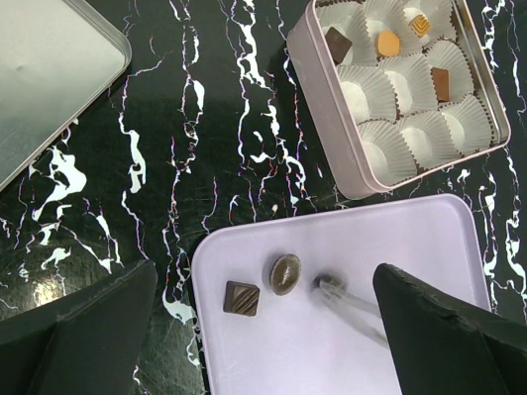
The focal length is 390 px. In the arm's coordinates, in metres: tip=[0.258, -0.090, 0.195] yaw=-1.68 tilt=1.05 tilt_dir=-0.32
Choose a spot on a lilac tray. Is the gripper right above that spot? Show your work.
Lilac tray: at (304, 387)
Going straight down, the gripper lands at: (193, 276)
Offset right in the image ≈ 0.105 m
Offset up in the image ≈ -0.098 m
Image right, in the arm's axes = (cos(yaw), sin(yaw)) = (cos(-1.68), sin(-1.68)) = (-0.109, -0.994)
Image up, in the arm's axes = (-sin(yaw), cos(yaw)) = (0.994, -0.109)
Move = offset right × image right + offset up × image up = 0.105 × (-0.109, -0.994) + (-0.098) × (0.994, -0.109) = (-0.109, -0.094) m
New position = tip + move = (0.258, -0.090) + (-0.109, -0.094) = (0.149, -0.184) m
Length of the move = √((-0.109)² + (-0.094)²) = 0.144 m
Lined up (within 0.02 m)? 0.144 ≥ 0.02, so no
